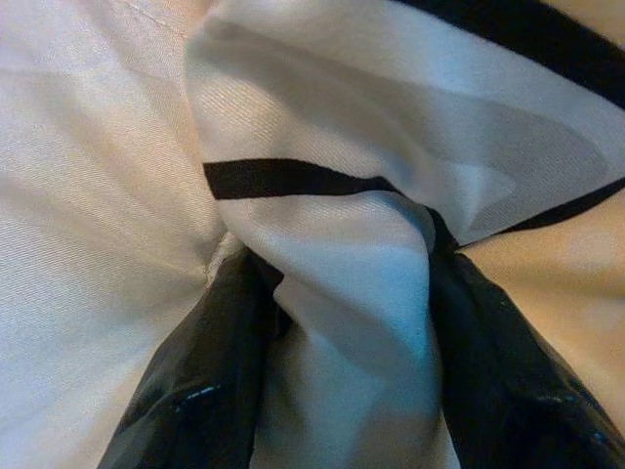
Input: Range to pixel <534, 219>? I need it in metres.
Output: I'd estimate 0.084 meters.
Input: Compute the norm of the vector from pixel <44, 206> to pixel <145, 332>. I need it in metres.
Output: Looks like 0.032 meters.
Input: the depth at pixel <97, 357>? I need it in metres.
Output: It's 0.082 meters away.
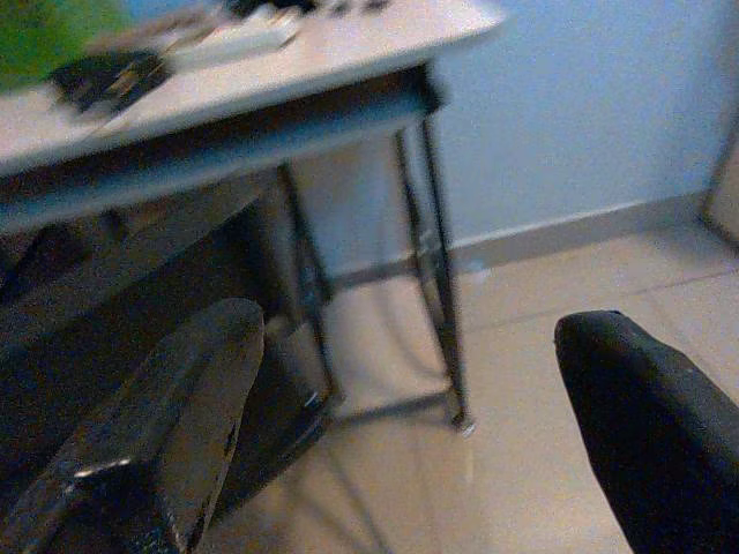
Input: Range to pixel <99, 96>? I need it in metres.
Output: I'd estimate 0.421 meters.
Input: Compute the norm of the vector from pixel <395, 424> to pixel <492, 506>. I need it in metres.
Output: Looks like 0.217 meters.
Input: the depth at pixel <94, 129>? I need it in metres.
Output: It's 0.399 meters away.
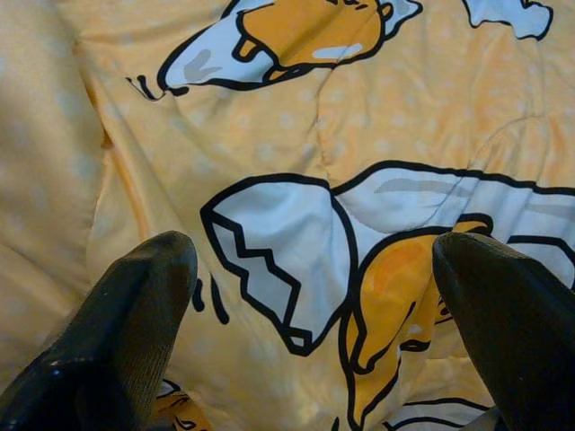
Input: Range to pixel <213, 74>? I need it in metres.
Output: I'd estimate 0.234 meters.
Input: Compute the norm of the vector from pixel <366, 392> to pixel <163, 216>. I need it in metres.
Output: Looks like 0.174 meters.
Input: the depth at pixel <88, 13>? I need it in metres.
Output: It's 0.246 meters away.
